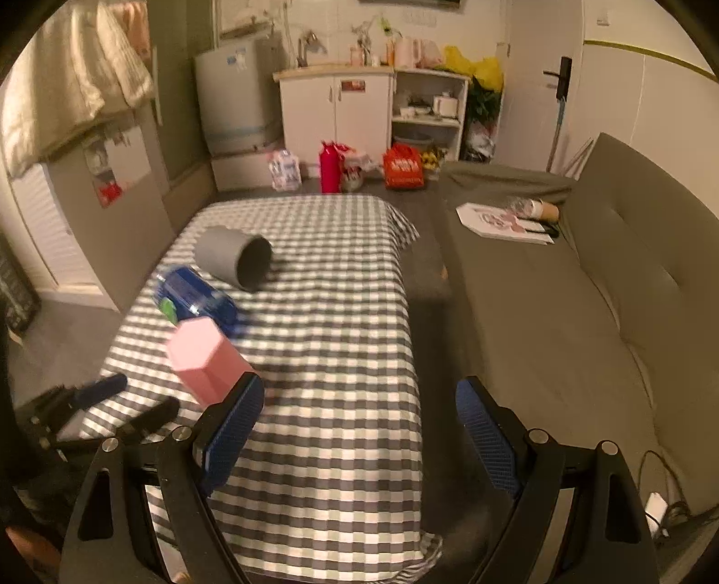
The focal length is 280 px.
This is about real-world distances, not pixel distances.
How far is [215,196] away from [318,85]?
1061 mm

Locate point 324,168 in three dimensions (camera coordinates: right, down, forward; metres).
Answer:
(-0.199, -0.703, 1.489)

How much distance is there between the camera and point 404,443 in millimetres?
219

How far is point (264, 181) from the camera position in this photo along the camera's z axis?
5.872 ft

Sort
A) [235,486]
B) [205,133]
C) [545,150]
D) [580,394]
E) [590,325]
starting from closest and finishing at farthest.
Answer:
[235,486] < [580,394] < [590,325] < [545,150] < [205,133]

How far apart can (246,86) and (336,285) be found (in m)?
1.72

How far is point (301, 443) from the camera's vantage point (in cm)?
22.0

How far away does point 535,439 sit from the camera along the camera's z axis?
0.07 metres

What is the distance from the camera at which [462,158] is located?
6.132 feet

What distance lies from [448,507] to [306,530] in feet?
1.68

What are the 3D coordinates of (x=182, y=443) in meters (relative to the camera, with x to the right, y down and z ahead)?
(-0.053, 0.045, 0.063)

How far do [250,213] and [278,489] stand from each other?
1.548 feet

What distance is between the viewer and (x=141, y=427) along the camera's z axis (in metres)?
0.11

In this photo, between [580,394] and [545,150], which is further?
[545,150]

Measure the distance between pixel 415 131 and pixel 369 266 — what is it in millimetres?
1832

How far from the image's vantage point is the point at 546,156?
1.11 metres

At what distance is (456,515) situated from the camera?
1.539ft

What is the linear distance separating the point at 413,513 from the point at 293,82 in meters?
2.00

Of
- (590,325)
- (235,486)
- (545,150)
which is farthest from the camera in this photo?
(545,150)

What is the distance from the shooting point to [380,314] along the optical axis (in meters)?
0.33

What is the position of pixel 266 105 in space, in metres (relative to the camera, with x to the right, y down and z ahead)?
(-0.604, -1.225, 1.468)

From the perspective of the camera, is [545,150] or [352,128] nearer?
[545,150]
